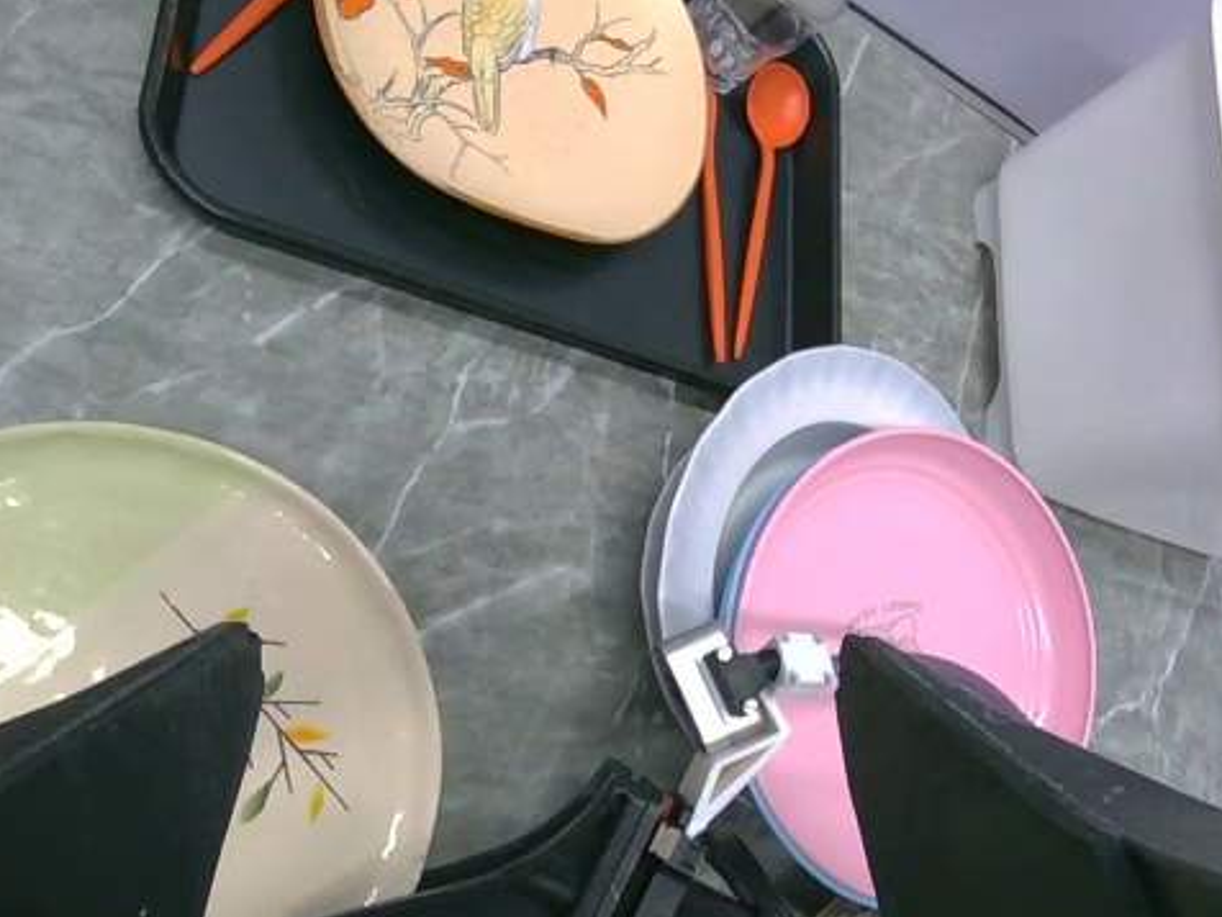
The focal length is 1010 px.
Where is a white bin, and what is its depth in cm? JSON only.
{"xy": [1197, 242], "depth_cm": 49.8}
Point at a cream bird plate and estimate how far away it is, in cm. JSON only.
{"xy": [514, 52], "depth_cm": 45.9}
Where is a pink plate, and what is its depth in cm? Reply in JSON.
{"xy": [912, 540], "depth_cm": 44.7}
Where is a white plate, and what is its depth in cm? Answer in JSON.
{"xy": [815, 386], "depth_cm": 42.4}
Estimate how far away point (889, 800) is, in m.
0.124
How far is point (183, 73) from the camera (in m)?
0.378
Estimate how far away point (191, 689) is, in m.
0.124
